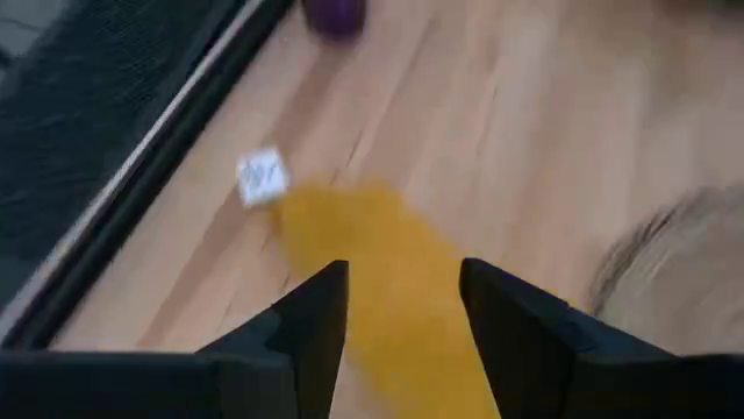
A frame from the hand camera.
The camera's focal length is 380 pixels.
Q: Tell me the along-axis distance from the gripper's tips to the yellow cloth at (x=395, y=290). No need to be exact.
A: 14 cm
